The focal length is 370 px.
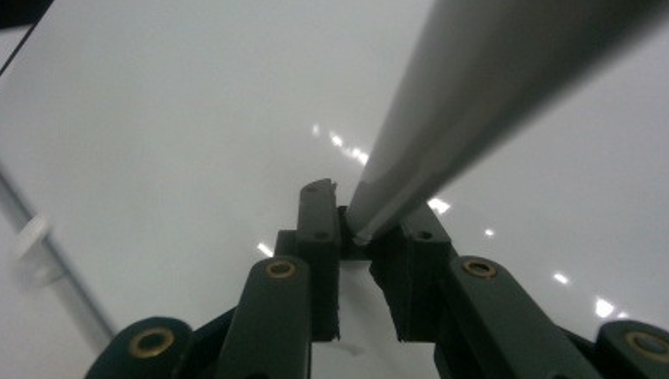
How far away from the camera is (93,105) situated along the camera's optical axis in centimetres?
18.7

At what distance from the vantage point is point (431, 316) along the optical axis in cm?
7.8

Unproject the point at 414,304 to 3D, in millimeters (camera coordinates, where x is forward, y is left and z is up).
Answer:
(78, -16, -24)

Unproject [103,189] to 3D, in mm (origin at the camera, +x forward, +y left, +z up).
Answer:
(169, 107, 0)

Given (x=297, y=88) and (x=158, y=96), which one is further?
(x=158, y=96)

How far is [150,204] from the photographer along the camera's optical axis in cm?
15.8

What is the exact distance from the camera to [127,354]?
2.11 inches

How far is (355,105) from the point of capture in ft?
0.451

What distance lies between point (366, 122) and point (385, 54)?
0.091ft

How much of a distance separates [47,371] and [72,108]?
0.421 feet

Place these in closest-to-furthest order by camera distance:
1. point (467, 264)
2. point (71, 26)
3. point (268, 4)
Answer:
1. point (467, 264)
2. point (268, 4)
3. point (71, 26)

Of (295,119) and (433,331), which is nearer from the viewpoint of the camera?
(433,331)

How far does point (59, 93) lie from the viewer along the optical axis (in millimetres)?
200

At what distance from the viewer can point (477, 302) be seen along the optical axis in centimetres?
6.3

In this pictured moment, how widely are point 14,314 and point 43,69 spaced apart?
0.137 m

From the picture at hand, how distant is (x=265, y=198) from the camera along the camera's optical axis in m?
0.139

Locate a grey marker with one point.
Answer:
(441,148)

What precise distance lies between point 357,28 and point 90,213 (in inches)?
5.68
